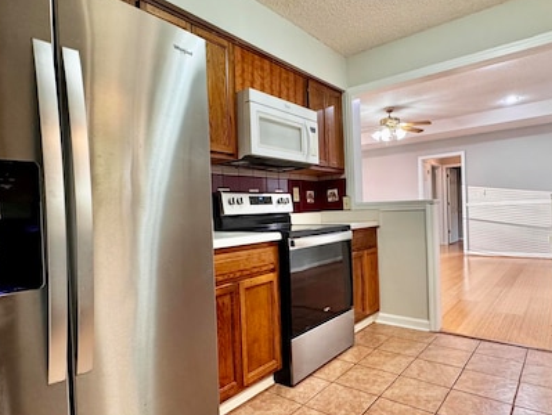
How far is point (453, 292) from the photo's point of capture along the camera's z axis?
3828 mm

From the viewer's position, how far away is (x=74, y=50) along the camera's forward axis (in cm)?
98

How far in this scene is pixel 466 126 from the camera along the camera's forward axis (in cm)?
577

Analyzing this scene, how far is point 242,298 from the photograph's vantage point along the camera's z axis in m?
1.79

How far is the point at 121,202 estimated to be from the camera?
1.06 metres

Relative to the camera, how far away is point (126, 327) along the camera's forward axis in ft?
3.50

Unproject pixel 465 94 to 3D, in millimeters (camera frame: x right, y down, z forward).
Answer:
(2478, -1460, 4487)

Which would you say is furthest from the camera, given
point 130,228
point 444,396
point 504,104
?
point 504,104

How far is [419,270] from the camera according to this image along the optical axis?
9.11 ft

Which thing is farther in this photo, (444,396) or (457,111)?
(457,111)

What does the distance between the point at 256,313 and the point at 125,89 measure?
126cm

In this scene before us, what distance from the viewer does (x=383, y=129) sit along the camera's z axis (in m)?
5.28

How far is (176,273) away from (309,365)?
1.28 metres

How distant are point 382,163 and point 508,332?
562 cm

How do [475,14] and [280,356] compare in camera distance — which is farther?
[475,14]

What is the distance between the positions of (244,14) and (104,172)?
1690 mm

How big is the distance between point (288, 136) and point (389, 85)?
1.10 meters

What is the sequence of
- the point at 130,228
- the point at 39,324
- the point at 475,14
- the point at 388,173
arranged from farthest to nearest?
the point at 388,173, the point at 475,14, the point at 130,228, the point at 39,324

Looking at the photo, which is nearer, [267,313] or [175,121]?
[175,121]

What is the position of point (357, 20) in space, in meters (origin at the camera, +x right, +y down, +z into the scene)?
(0.60, -1.35, 2.55)

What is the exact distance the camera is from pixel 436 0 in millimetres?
2308

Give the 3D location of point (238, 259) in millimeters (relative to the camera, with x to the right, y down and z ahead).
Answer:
(-178, 260, 1767)

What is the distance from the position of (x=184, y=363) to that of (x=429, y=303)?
2.15 meters
